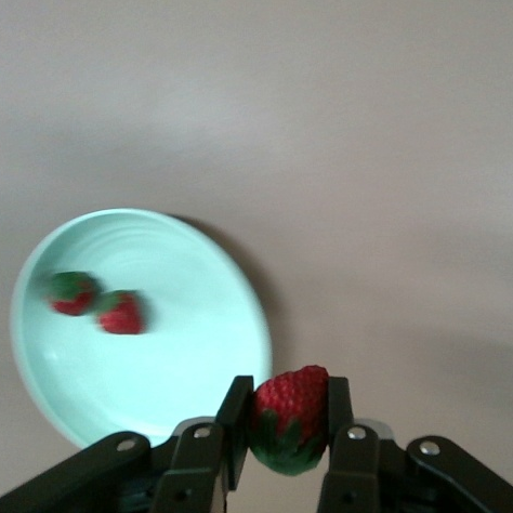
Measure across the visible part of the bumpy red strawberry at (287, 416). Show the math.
True span ~ 3.3 cm
Edges: (287, 372), (287, 474)
Span in pixels = 474 - 372 = 102 px
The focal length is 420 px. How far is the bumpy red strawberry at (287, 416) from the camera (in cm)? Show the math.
Depth = focal length * true span / span in pixels = 420 * 3.3 / 102 = 13.6 cm
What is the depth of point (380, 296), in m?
0.29
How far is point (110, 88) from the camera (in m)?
0.30
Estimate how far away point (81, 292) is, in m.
0.32
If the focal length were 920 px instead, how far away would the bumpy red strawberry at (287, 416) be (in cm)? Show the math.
Depth = focal length * true span / span in pixels = 920 * 3.3 / 102 = 29.8 cm
